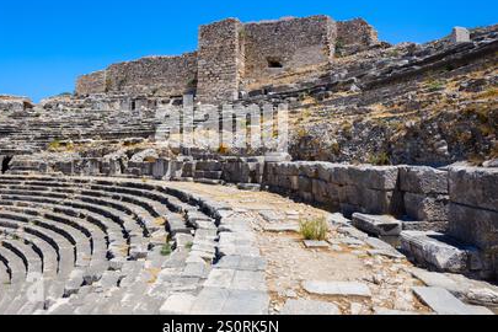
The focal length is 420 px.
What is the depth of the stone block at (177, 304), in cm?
293.3
